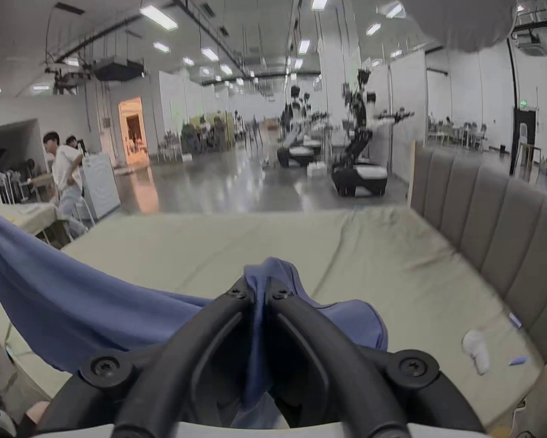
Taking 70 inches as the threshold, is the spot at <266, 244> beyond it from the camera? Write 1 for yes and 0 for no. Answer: 0
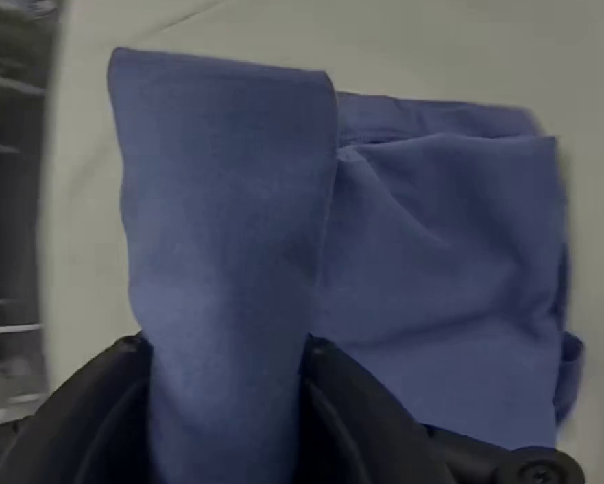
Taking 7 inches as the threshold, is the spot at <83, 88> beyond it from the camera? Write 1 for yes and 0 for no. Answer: 1
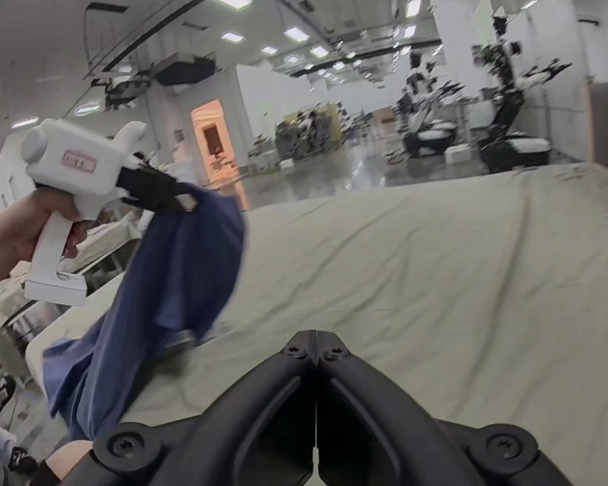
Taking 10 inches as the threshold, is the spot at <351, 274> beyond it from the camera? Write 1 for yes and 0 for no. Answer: 1
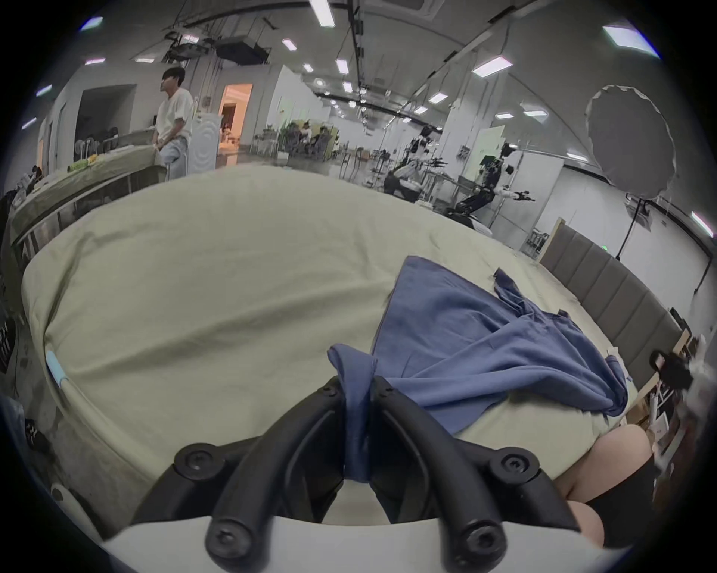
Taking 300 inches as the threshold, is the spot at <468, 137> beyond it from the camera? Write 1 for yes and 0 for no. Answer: 0
